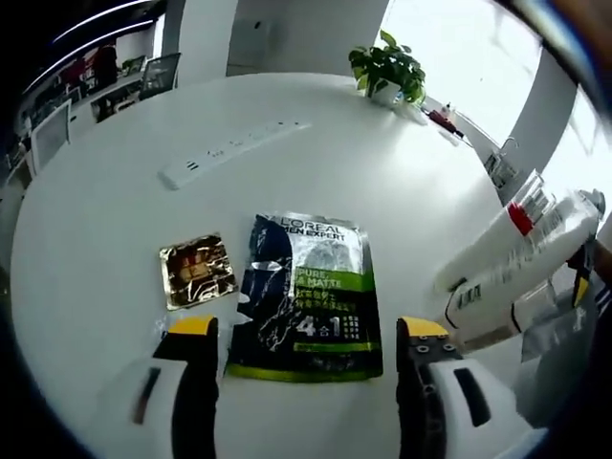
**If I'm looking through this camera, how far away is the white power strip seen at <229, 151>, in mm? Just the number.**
262

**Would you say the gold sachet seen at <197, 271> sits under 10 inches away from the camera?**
yes

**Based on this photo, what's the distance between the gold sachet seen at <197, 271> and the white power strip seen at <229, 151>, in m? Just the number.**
0.188

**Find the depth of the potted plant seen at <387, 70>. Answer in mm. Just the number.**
577

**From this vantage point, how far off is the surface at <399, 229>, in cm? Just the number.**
23.4

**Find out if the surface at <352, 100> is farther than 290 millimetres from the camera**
yes

